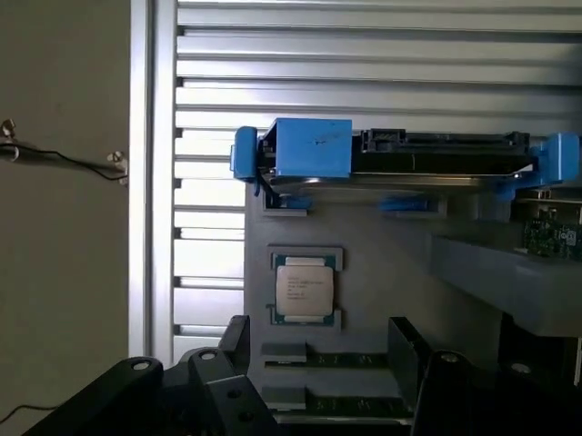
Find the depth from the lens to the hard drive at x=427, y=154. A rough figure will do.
Approximately 12 cm.
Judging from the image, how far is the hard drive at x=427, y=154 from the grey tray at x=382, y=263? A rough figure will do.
Approximately 16 cm.
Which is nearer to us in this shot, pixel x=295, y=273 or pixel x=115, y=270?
Pixel x=295, y=273.
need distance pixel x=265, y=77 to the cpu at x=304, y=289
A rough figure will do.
Approximately 16 cm.
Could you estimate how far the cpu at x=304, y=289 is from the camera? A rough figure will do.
Approximately 26 cm.
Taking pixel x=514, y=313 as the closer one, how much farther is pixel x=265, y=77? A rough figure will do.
Approximately 12 cm.
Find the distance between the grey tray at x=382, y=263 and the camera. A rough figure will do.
Approximately 27 cm.
